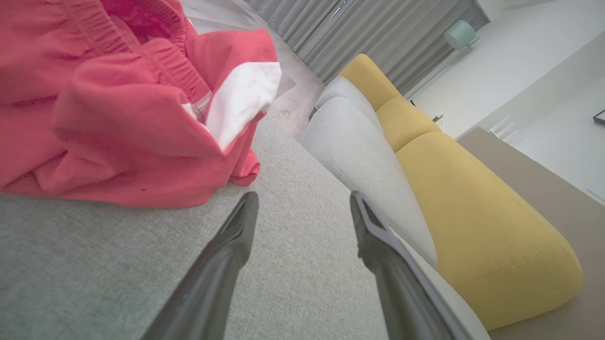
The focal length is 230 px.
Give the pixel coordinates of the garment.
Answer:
[118,108]

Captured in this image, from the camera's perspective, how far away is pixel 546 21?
1.891 metres

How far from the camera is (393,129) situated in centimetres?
196.3

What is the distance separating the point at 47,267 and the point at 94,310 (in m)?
0.032

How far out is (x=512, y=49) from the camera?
2.011 metres

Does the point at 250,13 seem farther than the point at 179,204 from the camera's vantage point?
Yes

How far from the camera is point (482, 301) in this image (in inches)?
28.58

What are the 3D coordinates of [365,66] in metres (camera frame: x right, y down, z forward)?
(0.701, -1.280, 2.579)

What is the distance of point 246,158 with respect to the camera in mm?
222

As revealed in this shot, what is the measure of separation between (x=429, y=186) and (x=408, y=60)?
2.818m

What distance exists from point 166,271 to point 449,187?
1.179 metres

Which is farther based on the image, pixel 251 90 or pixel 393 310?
pixel 251 90

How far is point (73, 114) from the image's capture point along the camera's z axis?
0.090m

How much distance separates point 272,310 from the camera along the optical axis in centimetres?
18.0

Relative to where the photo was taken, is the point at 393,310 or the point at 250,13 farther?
the point at 250,13

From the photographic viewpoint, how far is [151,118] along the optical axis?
90mm

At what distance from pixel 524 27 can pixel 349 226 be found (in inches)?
123.85

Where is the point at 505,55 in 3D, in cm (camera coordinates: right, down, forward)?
(186.6, -115.5, 202.7)
